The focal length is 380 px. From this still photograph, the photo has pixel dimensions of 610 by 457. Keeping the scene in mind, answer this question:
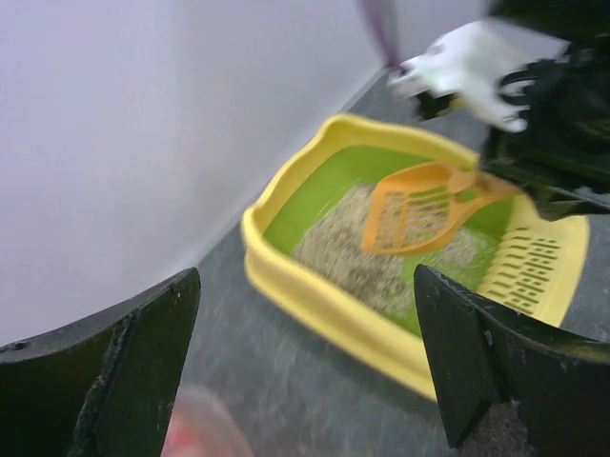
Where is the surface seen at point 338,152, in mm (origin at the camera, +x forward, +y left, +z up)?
(561, -42, 115)

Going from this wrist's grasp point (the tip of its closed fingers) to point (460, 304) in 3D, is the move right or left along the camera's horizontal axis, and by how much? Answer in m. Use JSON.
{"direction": "right", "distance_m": 0.043}

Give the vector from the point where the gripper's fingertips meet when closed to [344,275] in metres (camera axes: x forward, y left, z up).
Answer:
(0.374, -0.049, -0.045)

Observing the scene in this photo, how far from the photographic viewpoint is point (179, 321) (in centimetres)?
12.8

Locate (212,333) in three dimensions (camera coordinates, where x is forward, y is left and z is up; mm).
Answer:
(543, 144, -152)

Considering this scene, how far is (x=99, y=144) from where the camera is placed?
19.13 inches

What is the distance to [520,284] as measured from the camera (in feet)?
1.200

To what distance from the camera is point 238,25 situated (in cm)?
56.2

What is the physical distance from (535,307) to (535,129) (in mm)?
189

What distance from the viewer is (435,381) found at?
0.124 meters

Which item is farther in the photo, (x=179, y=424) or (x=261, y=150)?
(x=261, y=150)

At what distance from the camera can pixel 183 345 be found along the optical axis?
0.131 m

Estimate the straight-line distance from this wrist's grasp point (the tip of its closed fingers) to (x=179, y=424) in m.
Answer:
0.173

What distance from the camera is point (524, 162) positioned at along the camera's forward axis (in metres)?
0.249

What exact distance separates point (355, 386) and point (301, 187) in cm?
27.6

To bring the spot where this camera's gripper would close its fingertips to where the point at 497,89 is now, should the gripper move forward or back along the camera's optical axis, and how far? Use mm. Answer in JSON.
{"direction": "forward", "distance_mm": 91}

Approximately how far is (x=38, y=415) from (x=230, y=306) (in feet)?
1.675

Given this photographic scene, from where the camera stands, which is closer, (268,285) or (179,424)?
(179,424)

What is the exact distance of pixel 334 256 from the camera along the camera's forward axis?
1.787 ft

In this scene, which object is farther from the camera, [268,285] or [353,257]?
[353,257]

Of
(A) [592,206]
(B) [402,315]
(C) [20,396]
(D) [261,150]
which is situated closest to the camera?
(C) [20,396]

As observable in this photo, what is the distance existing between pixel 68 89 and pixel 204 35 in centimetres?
19.8

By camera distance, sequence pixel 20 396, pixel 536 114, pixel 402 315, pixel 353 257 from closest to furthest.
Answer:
pixel 20 396, pixel 536 114, pixel 402 315, pixel 353 257

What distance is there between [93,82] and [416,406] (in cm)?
53.9

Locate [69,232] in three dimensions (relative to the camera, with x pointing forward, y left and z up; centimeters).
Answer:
(50.1, 32.7, -0.5)

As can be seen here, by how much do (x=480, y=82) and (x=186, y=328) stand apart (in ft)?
0.750

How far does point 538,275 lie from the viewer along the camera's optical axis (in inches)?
14.33
